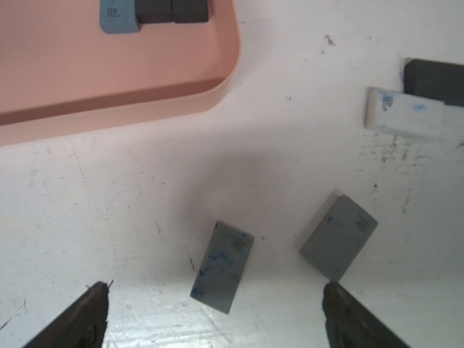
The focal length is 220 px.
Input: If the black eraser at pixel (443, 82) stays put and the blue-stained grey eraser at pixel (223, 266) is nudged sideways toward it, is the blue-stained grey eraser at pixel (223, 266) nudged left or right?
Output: right
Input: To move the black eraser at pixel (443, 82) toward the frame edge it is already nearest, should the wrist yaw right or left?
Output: left
